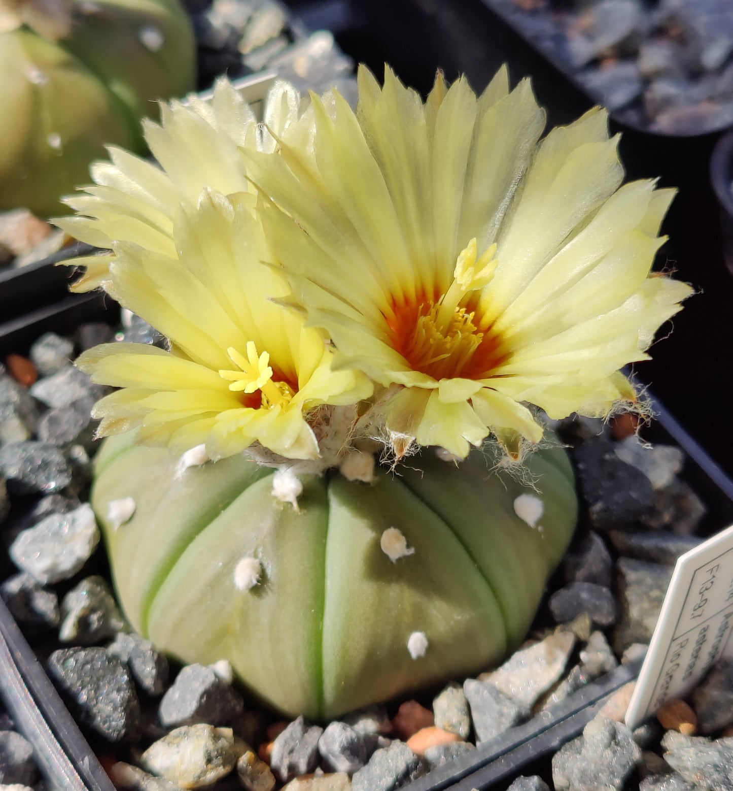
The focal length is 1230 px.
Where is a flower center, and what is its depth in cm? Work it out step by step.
Location: (450, 324)
Opposite edges: (429, 375), (492, 245)
Size in the image = √((492 - 429)² + (375 - 245)²) = 144 px
Physical size ≈ 1.5 cm
Depth = focal length × physical size / size in the image = 1230 × 1.5 / 144 = 12.8 cm
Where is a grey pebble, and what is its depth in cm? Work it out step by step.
Location: (653, 546)
Opposite edges: (611, 542), (699, 544)
Size in the image = √((699 - 611)² + (544 - 542)²) = 88 px
Physical size ≈ 1.2 cm
Depth = focal length × physical size / size in the image = 1230 × 1.2 / 88 = 16.8 cm
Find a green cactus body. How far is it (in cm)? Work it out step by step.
Location: (333, 569)
Opposite edges: (111, 561), (546, 573)
Size in the image = √((546 - 111)² + (573 - 561)²) = 435 px
Physical size ≈ 4.9 cm
Depth = focal length × physical size / size in the image = 1230 × 4.9 / 435 = 13.9 cm
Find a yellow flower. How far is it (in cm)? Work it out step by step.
Location: (467, 257)
Opposite edges: (243, 153), (644, 355)
Size in the image = √((644 - 243)² + (355 - 153)²) = 449 px
Physical size ≈ 4.5 cm
Depth = focal length × physical size / size in the image = 1230 × 4.5 / 449 = 12.3 cm
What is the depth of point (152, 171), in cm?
12.9
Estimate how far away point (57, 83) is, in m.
0.20
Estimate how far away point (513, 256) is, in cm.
13.0
